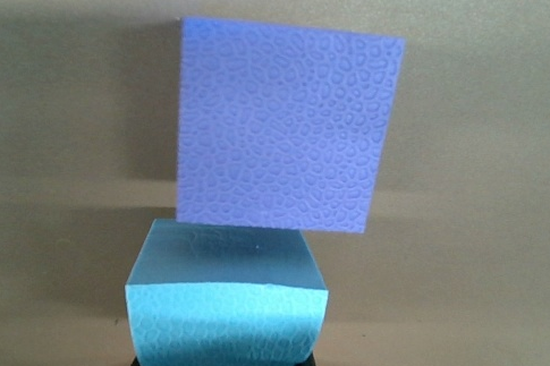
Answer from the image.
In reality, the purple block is 5.8 cm wide.
